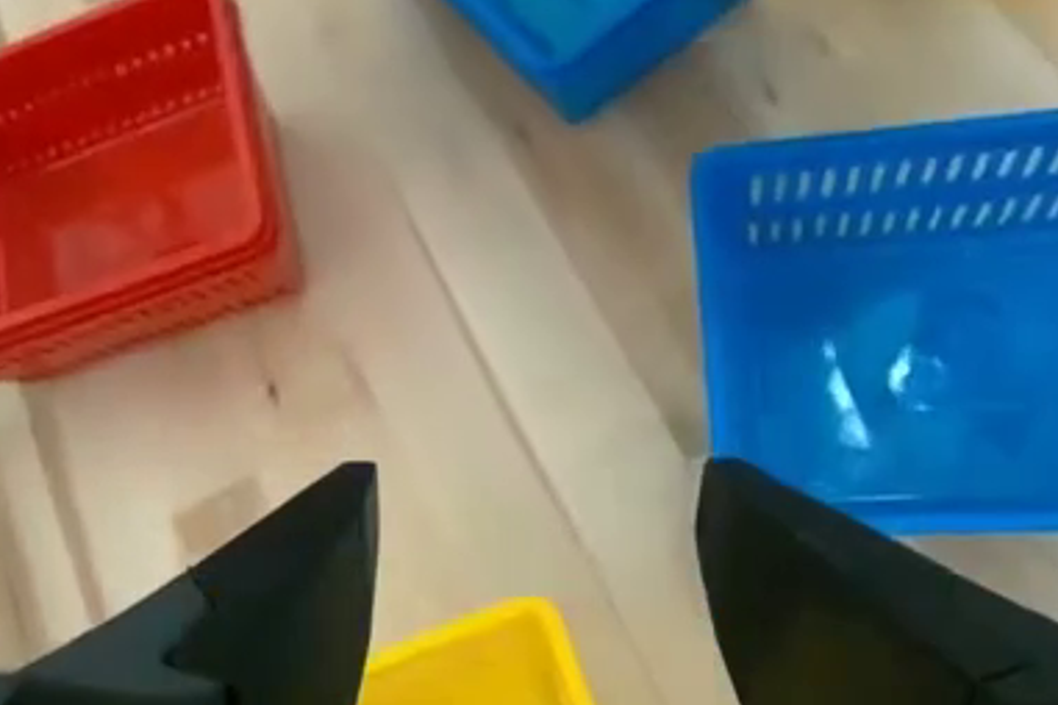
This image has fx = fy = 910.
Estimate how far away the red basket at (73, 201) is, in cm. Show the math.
Actual size ≈ 12.4 cm
Opposite edges: (2, 50), (107, 351)
Size in pixels = √((107 - 2)² + (351 - 50)²) = 319 px
Distance = focal length × actual size / size in pixels = 910 × 12.4 / 319 = 35.4 cm
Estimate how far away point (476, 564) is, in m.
0.310
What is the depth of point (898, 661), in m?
0.066
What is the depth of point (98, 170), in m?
0.393
